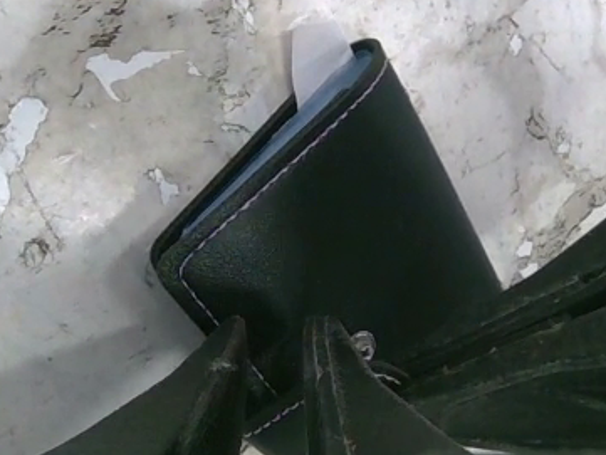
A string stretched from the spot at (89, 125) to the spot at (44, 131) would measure 0.9 centimetres.
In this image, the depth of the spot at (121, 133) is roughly 14.7 centimetres.
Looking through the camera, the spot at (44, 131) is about 13.7 centimetres away.
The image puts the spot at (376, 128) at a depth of 16.2 centimetres.
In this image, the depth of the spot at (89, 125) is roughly 14.3 centimetres.
